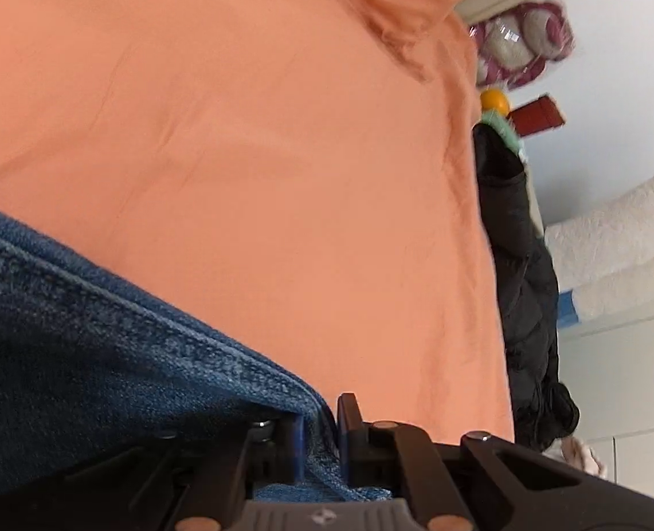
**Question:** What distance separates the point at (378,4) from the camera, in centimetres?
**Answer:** Roughly 41.7cm from the viewpoint.

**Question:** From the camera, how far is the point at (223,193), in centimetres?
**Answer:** It's about 19.2cm away.

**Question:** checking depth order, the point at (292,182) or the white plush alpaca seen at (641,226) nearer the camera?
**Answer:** It looks like the point at (292,182) is nearer.

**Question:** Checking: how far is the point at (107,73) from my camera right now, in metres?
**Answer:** 0.158m from the camera.

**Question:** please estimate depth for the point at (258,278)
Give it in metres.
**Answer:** It's 0.194m away.

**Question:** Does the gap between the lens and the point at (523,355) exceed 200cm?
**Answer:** No

